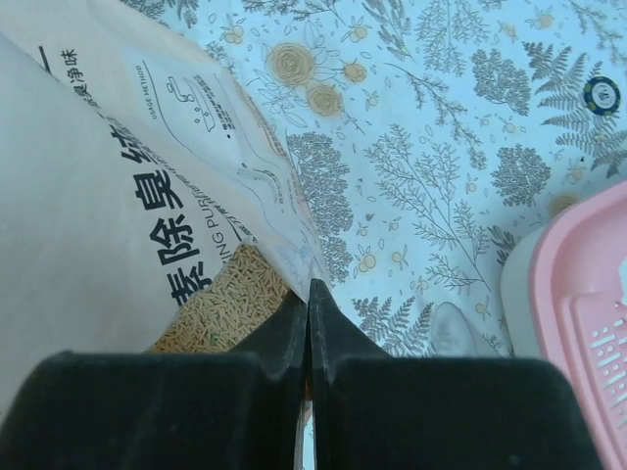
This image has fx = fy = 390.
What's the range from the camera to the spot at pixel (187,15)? ~313 millimetres
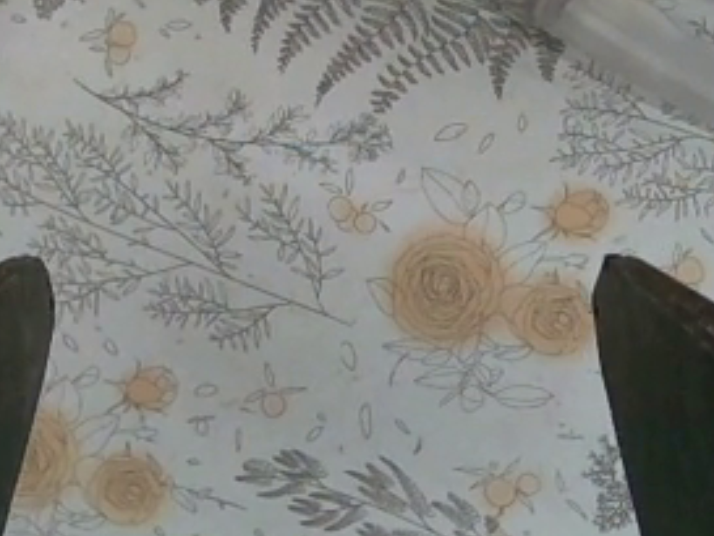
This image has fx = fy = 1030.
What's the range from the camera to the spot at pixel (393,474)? ~392 millimetres
